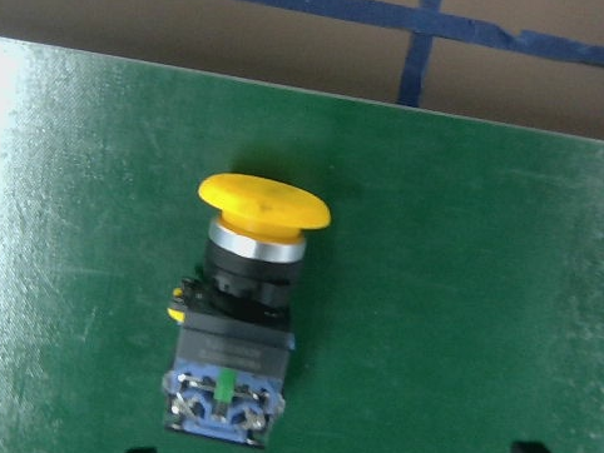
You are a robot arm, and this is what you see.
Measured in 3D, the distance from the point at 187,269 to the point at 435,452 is 4.4 inches.
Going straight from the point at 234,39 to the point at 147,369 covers 5.5 inches.
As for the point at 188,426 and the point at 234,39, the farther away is the point at 234,39.
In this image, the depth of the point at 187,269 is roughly 7.8 inches.
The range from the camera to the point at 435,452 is 8.3 inches.
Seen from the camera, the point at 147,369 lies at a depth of 7.9 inches.
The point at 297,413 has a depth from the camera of 8.1 inches.
